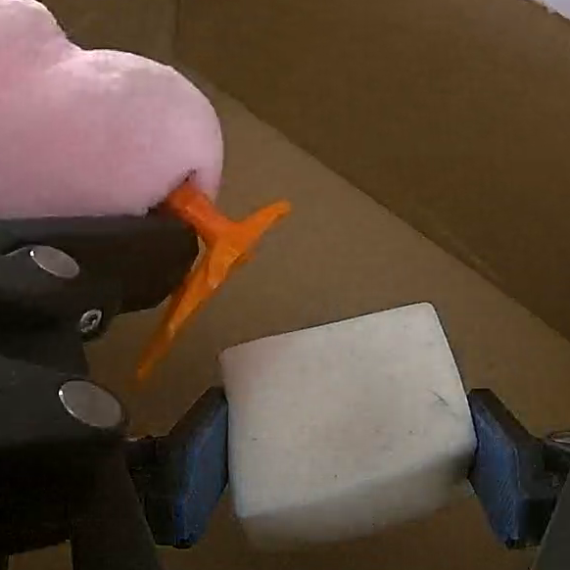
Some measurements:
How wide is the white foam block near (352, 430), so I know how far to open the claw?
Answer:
about 1.7 in
